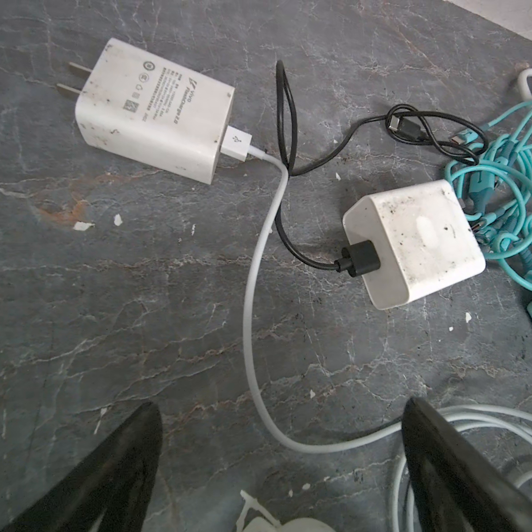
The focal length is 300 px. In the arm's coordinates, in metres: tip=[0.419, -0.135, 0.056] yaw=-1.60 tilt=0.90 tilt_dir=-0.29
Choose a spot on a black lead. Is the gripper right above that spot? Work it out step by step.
Black lead: pixel (292, 250)
Spot straight below the gripper: (252, 412)
Error right in the picture ~ 0.016 m
Error up in the picture ~ 0.069 m
Picture right, in the arm's axes = (cos(yaw), sin(yaw)) = (cos(-1.60), sin(-1.60)) = (-0.029, -1.000)
Picture up, in the arm's axes = (-sin(yaw), cos(yaw)) = (1.000, -0.029)
Move = error right * picture right + error up * picture up = 0.016 * (-0.029, -1.000) + 0.069 * (1.000, -0.029) = (0.069, -0.018) m
Goal = tip + move = (0.419, -0.135) + (0.069, -0.018) = (0.488, -0.153) m
Distance to move = sqrt(0.069**2 + (-0.018)**2) = 0.071 m
Lined up (within 0.02 m)? 0.071 >= 0.02, so no
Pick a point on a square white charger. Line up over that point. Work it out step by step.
Square white charger: pixel (416, 239)
Spot straight below the gripper: (252, 412)
Error right in the picture ~ 0.073 m
Error up in the picture ~ 0.072 m
Picture right, in the arm's axes = (cos(yaw), sin(yaw)) = (cos(-1.60), sin(-1.60)) = (-0.029, -1.000)
Picture up, in the arm's axes = (-sin(yaw), cos(yaw)) = (1.000, -0.029)
Move = error right * picture right + error up * picture up = 0.073 * (-0.029, -1.000) + 0.072 * (1.000, -0.029) = (0.070, -0.075) m
Goal = tip + move = (0.419, -0.135) + (0.070, -0.075) = (0.489, -0.210) m
Distance to move = sqrt(0.070**2 + (-0.075)**2) = 0.103 m
Lined up before the move (within 0.02 m)? 0.103 >= 0.02, so no
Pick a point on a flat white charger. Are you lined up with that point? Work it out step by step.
Flat white charger: pixel (154, 106)
Spot straight below the gripper: (252, 412)
Error right in the picture ~ -0.055 m
Error up in the picture ~ 0.116 m
Picture right, in the arm's axes = (cos(yaw), sin(yaw)) = (cos(-1.60), sin(-1.60)) = (-0.029, -1.000)
Picture up, in the arm's axes = (-sin(yaw), cos(yaw)) = (1.000, -0.029)
Move = error right * picture right + error up * picture up = -0.055 * (-0.029, -1.000) + 0.116 * (1.000, -0.029) = (0.118, 0.052) m
Goal = tip + move = (0.419, -0.135) + (0.118, 0.052) = (0.537, -0.083) m
Distance to move = sqrt(0.118**2 + 0.052**2) = 0.129 m
Lined up (within 0.02 m)? 0.129 >= 0.02, so no
